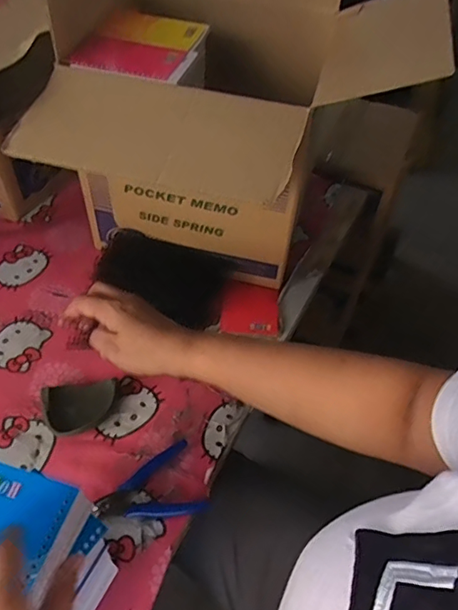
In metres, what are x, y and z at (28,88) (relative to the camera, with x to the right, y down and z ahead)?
(-0.228, -0.247, 0.569)

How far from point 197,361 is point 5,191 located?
1.644 feet

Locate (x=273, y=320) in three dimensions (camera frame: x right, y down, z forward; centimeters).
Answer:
(6.4, 2.2, 71.7)

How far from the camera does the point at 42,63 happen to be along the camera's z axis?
56.3 centimetres

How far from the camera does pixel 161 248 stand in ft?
2.375

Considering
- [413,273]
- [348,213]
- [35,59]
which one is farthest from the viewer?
[413,273]

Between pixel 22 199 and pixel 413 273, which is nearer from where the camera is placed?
pixel 22 199

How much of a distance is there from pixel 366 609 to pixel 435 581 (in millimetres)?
36

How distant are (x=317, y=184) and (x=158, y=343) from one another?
533 millimetres

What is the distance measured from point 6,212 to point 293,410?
1.989ft

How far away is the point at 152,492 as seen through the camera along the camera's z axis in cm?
56.2

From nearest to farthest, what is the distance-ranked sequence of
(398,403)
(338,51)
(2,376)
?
(398,403) < (2,376) < (338,51)

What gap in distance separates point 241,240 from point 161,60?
0.246m

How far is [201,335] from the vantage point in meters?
0.468

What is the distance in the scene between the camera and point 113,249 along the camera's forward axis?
714mm

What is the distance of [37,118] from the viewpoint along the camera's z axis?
530 millimetres

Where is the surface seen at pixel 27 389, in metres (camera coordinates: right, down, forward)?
(-0.254, 0.107, 0.630)

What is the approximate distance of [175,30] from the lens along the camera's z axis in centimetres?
64.0

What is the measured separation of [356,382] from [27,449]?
1.277ft

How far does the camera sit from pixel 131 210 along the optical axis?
707mm

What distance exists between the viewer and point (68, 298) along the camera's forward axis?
725mm

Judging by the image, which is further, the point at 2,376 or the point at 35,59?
the point at 2,376

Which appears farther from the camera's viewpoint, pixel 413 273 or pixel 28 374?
pixel 413 273
